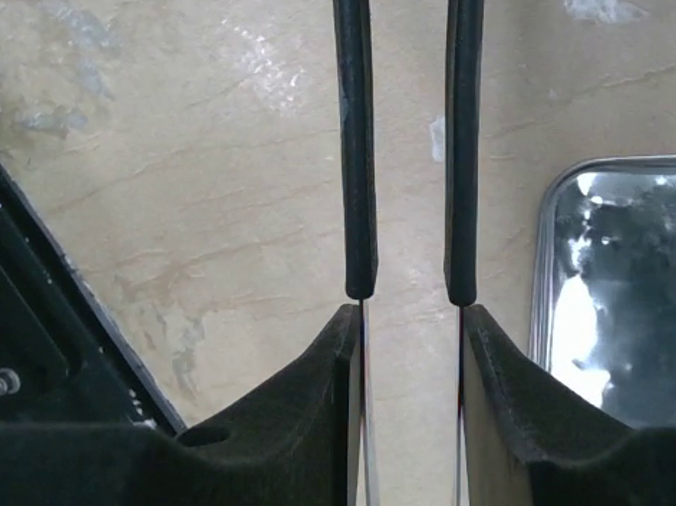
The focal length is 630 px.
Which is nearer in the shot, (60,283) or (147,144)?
(147,144)

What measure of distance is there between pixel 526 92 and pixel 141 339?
0.672ft

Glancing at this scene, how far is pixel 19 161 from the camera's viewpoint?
29.9cm

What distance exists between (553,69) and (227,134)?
0.13 metres

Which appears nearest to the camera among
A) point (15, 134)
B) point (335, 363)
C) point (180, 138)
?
point (335, 363)

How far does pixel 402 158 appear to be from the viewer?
9.56 inches

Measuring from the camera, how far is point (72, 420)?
0.32 metres

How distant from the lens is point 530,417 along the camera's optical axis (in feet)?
0.26

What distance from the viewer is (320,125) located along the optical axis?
0.25m

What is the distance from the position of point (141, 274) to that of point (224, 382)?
0.202 ft

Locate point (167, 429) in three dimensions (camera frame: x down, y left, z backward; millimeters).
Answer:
(85, 81, -313)

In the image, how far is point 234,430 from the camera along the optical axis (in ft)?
0.25

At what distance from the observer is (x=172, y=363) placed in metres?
0.30

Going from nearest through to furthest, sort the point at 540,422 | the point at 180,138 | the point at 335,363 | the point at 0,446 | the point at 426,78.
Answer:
the point at 0,446
the point at 540,422
the point at 335,363
the point at 426,78
the point at 180,138

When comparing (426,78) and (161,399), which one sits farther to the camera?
(161,399)

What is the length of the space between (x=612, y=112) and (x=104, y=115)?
0.21m

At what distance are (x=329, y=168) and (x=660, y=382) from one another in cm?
15.5

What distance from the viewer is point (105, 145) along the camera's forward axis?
11.14 inches

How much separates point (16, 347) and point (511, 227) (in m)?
0.23

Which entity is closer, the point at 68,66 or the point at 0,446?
the point at 0,446

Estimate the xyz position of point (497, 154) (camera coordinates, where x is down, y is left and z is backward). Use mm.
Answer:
(-37, -60, -231)

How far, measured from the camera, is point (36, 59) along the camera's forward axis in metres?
0.28

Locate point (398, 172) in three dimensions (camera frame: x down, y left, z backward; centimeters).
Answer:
(-3.2, -2.4, -24.5)
